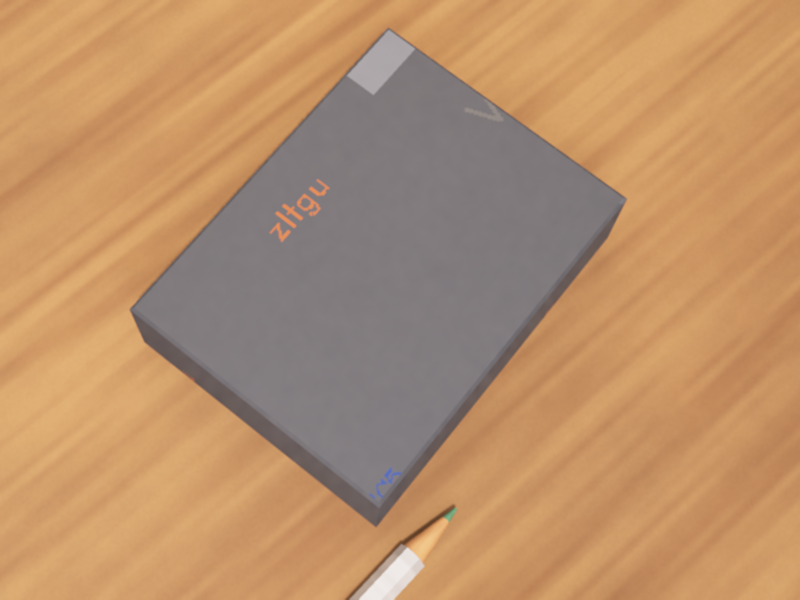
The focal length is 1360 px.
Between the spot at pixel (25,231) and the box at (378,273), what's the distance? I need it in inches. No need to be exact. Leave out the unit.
4
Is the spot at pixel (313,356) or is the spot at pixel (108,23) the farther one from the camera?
spot at pixel (108,23)
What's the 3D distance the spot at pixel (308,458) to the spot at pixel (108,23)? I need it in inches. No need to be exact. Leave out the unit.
5
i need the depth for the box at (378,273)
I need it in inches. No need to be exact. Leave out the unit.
12
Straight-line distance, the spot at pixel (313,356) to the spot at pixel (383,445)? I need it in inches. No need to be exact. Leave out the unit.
1
